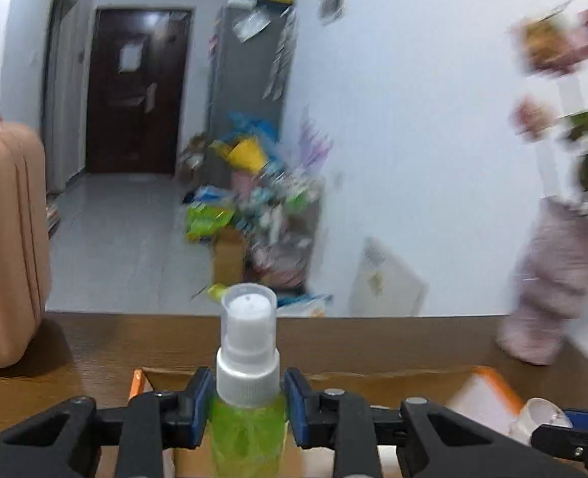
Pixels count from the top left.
[INFO] depth of point <191, 84> (m): 4.09
[INFO] foreground pick, point <212, 135> vs point <311, 242>: point <311, 242>
[INFO] viewer distance to point <359, 163> (m): 1.62
[INFO] depth to point <241, 417> (m): 0.12
[INFO] point <16, 319> vs point <116, 62> nearer: point <16, 319>
